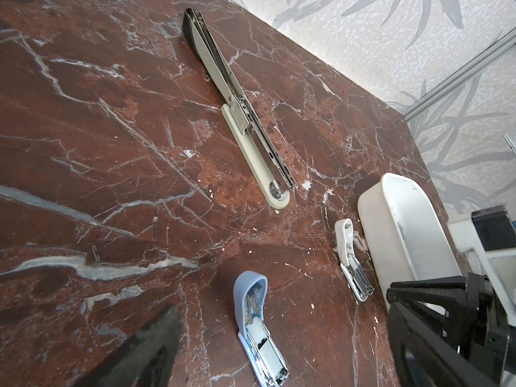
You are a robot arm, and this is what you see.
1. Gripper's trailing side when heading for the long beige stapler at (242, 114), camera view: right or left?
right
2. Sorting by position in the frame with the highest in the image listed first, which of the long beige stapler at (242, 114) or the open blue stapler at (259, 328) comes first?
the long beige stapler
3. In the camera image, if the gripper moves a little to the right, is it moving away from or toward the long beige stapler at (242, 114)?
away from
